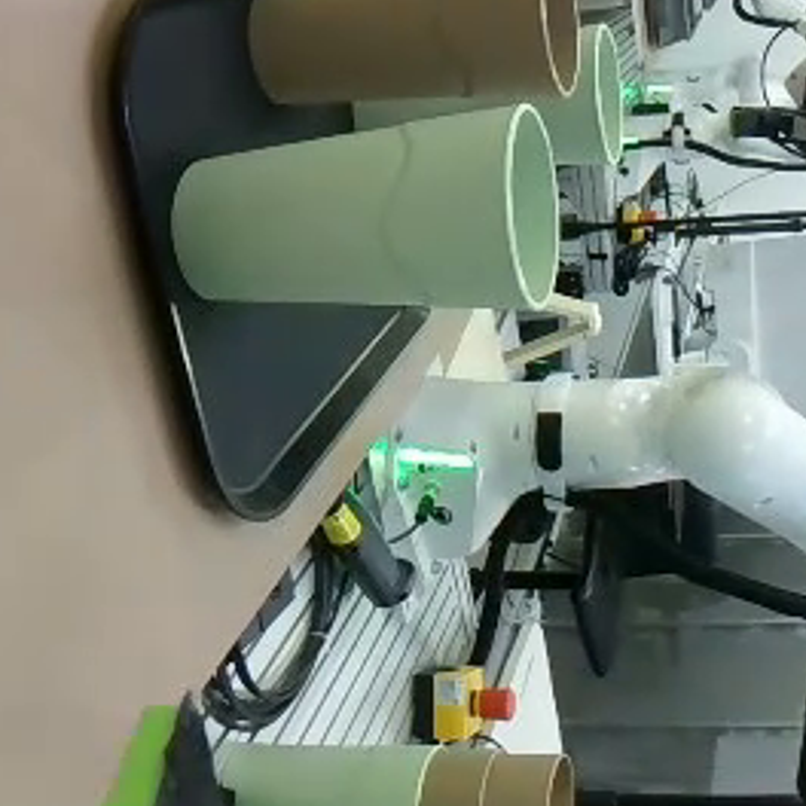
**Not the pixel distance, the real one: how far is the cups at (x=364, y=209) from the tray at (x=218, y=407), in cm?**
15.0 centimetres

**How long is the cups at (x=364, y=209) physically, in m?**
0.166 metres

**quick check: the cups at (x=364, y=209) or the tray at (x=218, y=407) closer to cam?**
The cups

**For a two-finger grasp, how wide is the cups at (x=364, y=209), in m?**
0.070 metres

